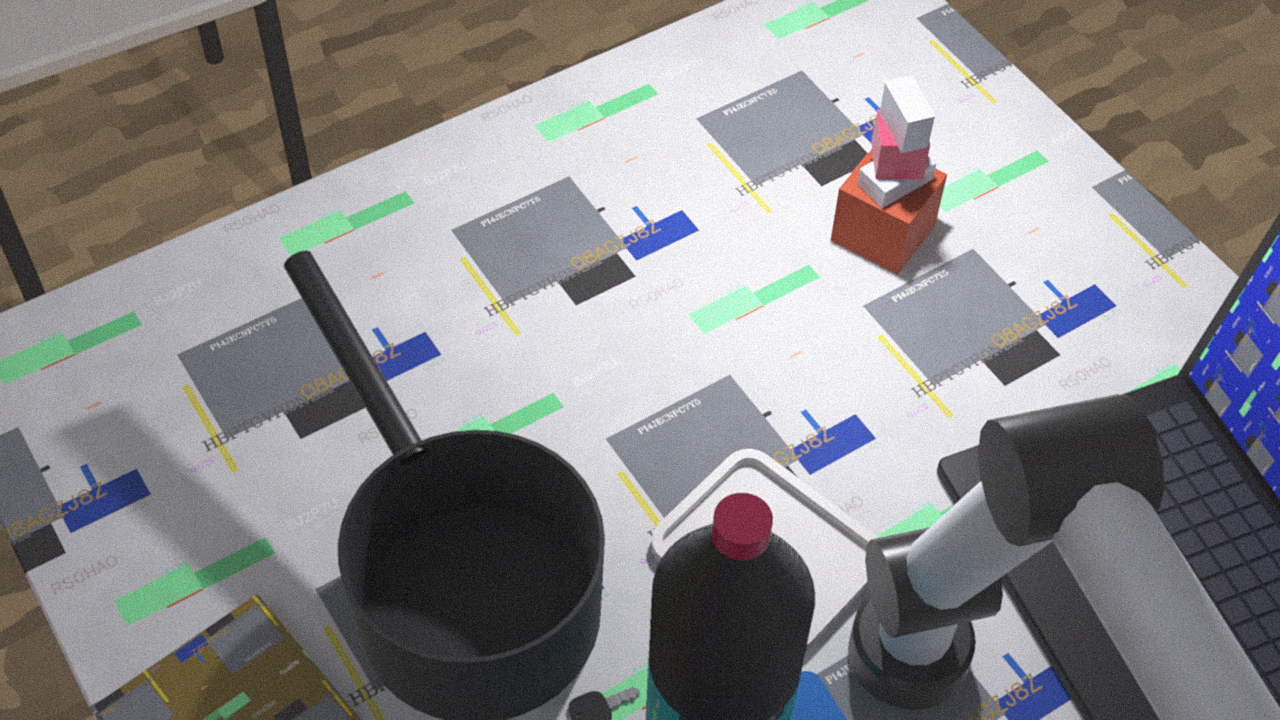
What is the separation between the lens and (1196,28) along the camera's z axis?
8.846 feet

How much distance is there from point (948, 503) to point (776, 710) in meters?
0.319

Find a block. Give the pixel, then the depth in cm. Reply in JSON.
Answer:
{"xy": [887, 224], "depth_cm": 131.6}

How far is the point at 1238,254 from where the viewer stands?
242.7cm

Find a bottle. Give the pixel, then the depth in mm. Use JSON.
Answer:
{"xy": [729, 620], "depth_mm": 882}

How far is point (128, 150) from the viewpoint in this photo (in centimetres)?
250.6

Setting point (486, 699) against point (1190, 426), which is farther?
point (1190, 426)

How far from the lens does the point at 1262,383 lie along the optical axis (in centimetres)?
120.2

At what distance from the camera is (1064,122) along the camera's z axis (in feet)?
4.761

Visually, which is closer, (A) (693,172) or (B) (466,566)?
(B) (466,566)

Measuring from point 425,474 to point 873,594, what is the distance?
0.311 metres

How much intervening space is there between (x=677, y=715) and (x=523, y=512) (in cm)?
28.3

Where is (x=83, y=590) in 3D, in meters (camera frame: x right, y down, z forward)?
(-0.380, 0.158, 1.176)

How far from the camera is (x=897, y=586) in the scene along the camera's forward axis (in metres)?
1.034

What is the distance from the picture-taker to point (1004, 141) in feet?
4.715

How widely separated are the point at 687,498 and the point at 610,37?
1567 millimetres

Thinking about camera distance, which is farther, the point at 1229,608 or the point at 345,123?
the point at 345,123

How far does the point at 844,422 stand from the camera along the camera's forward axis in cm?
126.8

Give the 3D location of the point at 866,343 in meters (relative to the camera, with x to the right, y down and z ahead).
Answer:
(0.173, -0.013, 1.311)
